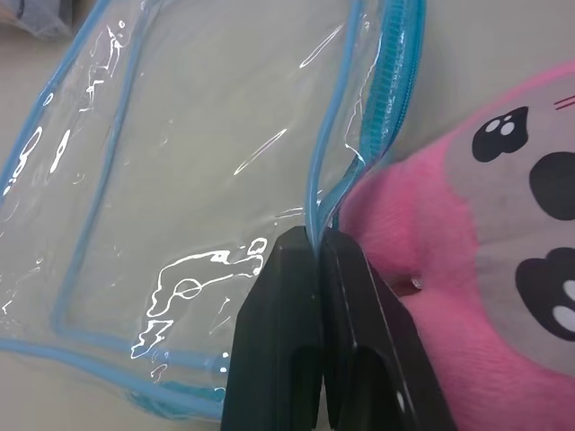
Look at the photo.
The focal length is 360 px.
<question>From where this photo was taken, how far away is pixel [560, 221]? I need it in cm.</question>
<answer>Somewhere near 7.3 cm.</answer>
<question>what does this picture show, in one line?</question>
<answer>Black gripper fingers at the edge of a clear zippered pouch with blue trim, beside a pink plush-looking item on a pale surface.</answer>
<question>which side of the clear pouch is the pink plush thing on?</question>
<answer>the right side</answer>
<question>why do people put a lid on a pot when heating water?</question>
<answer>The lid keeps heat in, so the water boils sooner.</answer>
<question>Which of these two is further from the camera: pixel [489, 341], the point at pixel [416, 283]?</question>
<answer>The point at pixel [416, 283], by depth.</answer>
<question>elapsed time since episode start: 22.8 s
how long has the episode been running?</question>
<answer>It has been running for 22.8 s.</answer>
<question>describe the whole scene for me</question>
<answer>A clear plastic pouch with blue edging and a teal zipper lies on a pale surface, with black gripper fingers at one edge of it. To the right is a pink plush-looking item with a grey face patch and black eye shapes. Part of another translucent item shows in the top left corner.</answer>
